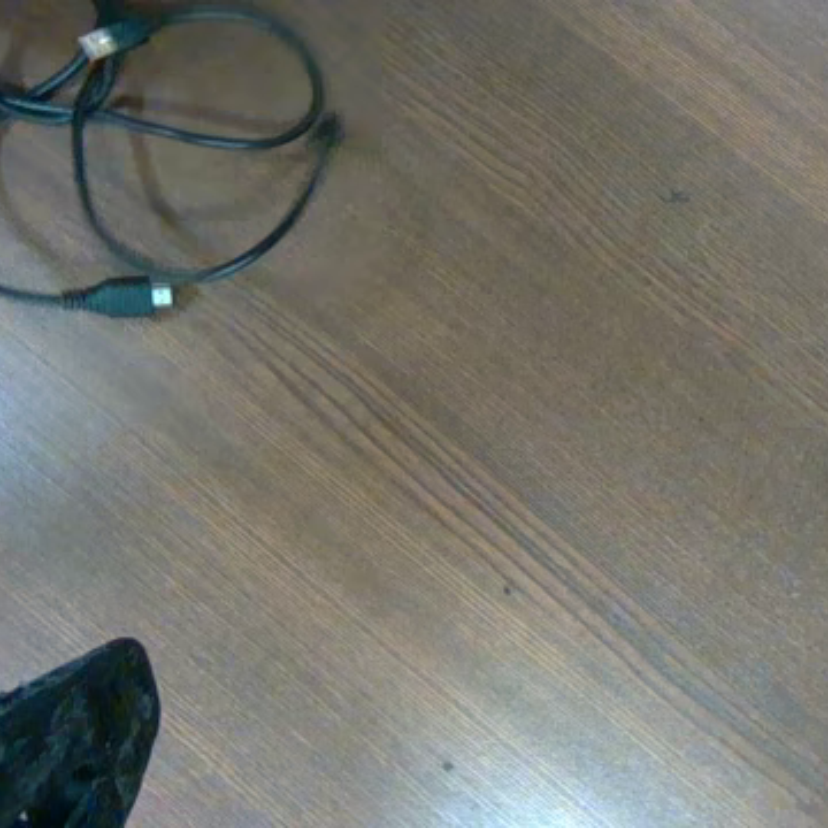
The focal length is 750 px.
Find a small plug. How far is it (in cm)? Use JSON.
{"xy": [127, 297], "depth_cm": 40.7}
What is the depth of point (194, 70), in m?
0.429
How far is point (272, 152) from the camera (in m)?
0.425
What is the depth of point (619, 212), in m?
0.432
